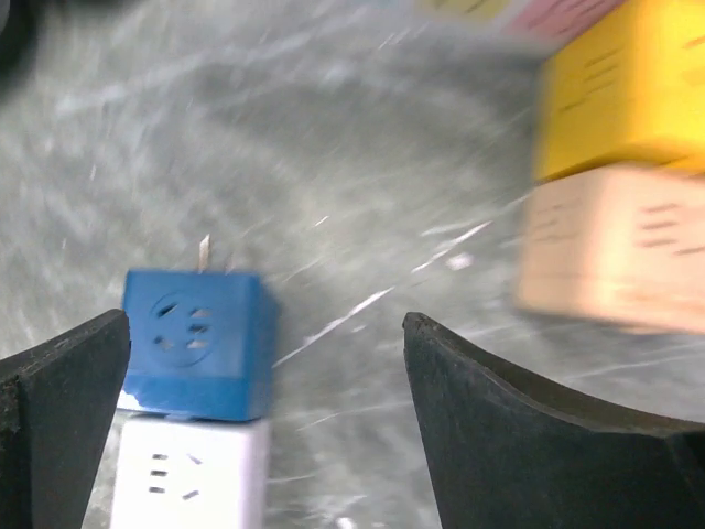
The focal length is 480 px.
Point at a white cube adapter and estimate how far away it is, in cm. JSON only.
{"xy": [187, 474], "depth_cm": 19.2}
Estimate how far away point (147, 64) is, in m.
0.280
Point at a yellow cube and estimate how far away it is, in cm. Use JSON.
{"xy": [655, 83], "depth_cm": 16.4}
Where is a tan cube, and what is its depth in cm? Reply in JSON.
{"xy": [628, 248], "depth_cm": 17.5}
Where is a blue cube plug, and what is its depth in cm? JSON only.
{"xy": [194, 342], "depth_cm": 19.5}
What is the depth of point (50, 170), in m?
0.282
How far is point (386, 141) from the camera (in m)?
0.254
